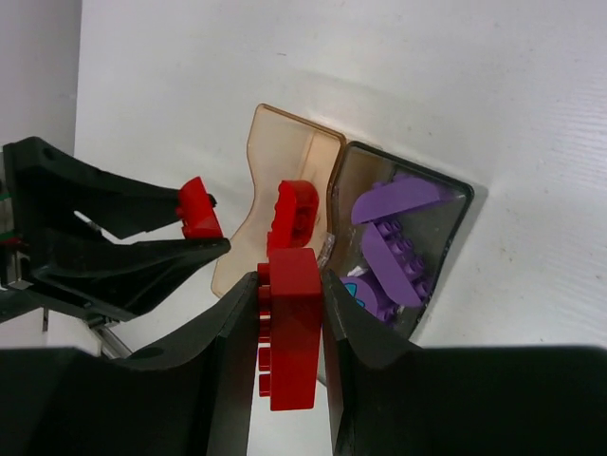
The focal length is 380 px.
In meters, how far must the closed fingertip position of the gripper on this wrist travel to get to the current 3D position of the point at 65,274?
0.114

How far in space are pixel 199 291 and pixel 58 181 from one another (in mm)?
245

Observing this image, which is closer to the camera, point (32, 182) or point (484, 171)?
point (32, 182)

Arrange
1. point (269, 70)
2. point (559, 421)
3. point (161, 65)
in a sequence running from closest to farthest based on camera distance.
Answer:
point (559, 421)
point (269, 70)
point (161, 65)

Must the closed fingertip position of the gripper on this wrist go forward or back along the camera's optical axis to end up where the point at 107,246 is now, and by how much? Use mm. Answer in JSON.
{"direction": "forward", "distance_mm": 56}

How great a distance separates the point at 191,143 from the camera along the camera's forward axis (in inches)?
16.26

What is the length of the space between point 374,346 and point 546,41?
0.754ft

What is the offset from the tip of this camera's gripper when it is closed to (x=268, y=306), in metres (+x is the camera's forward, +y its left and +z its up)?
(-0.015, 0.008, -0.008)

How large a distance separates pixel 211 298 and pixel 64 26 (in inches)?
20.52

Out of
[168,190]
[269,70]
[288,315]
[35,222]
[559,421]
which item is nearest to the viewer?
[559,421]

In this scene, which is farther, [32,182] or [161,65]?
[161,65]

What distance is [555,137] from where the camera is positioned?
8.54 inches

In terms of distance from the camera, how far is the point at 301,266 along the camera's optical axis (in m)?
0.142

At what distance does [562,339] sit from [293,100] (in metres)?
0.265

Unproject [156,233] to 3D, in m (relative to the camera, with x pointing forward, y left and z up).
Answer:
(0.465, 0.186, -0.003)

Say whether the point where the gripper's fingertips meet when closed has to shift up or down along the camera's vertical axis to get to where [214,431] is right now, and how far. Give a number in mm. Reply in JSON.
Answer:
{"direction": "down", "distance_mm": 19}

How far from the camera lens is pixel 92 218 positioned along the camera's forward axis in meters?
0.244

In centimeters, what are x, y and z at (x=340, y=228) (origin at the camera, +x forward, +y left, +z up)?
(26.7, -2.5, 0.2)

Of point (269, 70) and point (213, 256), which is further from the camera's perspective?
point (269, 70)

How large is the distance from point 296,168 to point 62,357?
301 millimetres

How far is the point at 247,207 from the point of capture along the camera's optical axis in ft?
1.220

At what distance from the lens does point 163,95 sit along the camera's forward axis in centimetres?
43.5

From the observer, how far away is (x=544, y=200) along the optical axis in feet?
0.732

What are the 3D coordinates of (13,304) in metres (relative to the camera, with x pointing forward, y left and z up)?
(0.207, 0.163, -0.041)

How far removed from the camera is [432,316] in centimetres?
27.2

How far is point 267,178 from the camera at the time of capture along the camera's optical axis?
0.995 ft
